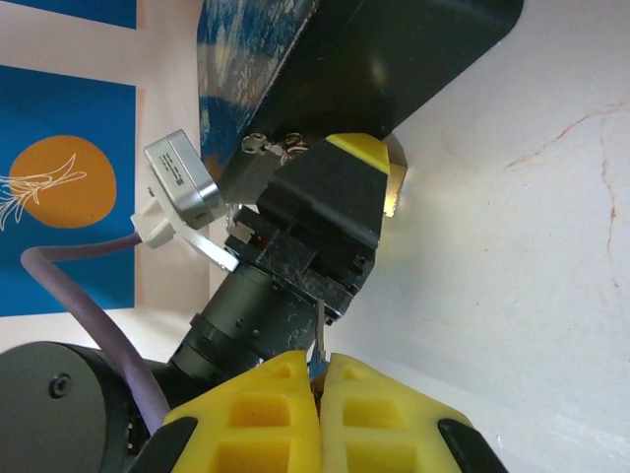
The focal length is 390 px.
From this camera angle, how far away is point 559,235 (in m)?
0.14

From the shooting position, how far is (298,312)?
0.578 ft

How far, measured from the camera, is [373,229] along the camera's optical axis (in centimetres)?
17.7

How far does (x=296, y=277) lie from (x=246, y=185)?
137 mm

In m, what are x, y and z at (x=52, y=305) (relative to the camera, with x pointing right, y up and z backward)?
(-0.445, -0.119, -0.655)

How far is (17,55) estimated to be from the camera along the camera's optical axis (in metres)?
0.65

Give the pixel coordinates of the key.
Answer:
[318,331]

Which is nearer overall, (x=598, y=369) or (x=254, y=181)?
(x=598, y=369)

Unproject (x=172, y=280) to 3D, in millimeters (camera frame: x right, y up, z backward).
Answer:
(-270, -84, -742)

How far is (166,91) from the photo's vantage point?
0.75 m

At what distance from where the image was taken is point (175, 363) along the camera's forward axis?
170mm

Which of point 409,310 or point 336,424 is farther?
point 409,310

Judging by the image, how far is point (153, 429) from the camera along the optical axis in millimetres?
103

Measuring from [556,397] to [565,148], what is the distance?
0.302 ft

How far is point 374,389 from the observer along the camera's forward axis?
0.07 metres

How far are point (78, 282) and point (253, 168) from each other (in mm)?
577

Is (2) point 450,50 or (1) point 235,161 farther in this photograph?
(1) point 235,161
